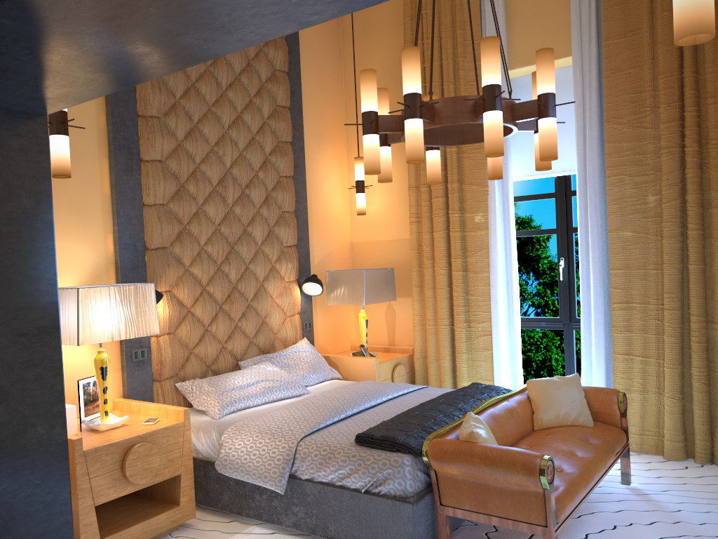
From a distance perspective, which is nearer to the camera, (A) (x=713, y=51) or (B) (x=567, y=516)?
(B) (x=567, y=516)

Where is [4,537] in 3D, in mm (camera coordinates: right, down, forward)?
(-1267, 912, 2222)

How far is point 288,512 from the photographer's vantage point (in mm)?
3402

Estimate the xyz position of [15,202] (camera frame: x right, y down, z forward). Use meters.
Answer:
(-1.26, -0.29, 2.28)

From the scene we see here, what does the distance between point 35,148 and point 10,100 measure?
0.23 metres

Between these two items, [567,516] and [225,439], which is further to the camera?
[225,439]

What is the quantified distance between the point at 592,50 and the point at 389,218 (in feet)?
7.21

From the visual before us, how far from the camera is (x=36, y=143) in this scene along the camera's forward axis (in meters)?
2.34

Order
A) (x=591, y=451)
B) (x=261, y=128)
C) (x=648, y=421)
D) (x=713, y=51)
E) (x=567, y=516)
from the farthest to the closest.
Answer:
(x=261, y=128)
(x=648, y=421)
(x=713, y=51)
(x=591, y=451)
(x=567, y=516)

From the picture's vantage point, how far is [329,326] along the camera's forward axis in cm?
580

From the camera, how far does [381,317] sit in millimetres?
5948

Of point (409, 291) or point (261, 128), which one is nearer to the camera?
point (261, 128)

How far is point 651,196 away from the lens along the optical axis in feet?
14.4

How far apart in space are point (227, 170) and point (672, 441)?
3.75 meters

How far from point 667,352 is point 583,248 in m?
0.96

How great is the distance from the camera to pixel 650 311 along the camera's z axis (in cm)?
445

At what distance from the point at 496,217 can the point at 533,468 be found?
272 cm

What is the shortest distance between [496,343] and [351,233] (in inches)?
72.5

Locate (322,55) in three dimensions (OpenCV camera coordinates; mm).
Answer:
(-337, -2120, 5799)

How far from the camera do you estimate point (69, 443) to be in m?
3.04

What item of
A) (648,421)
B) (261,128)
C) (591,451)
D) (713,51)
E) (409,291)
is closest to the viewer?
(591,451)

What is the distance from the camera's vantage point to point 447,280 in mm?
5305

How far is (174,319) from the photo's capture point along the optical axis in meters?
4.24
